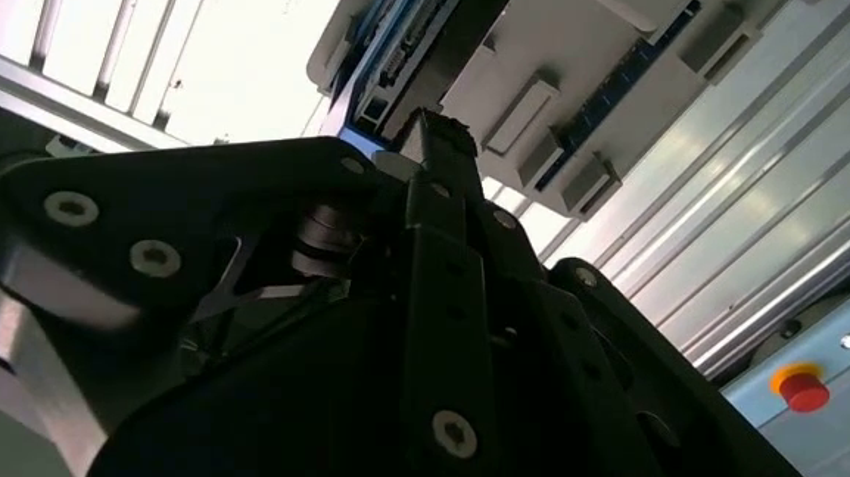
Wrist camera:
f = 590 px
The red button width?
2.7 centimeters
